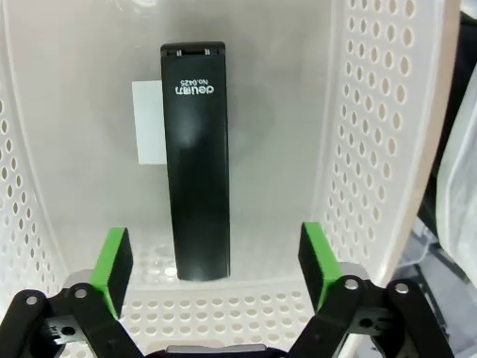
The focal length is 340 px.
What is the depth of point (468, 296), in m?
1.197
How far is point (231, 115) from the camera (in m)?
0.188
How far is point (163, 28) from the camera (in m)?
0.167
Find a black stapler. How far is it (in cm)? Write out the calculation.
Location: (196, 170)
Endpoints: (166, 163), (228, 160)
Apparent span = √((228 - 166)² + (163 - 160)²) = 62 px
Physical span ≈ 2.7 cm
Depth = focal length × physical span / apparent span = 340 × 2.7 / 62 = 14.8 cm
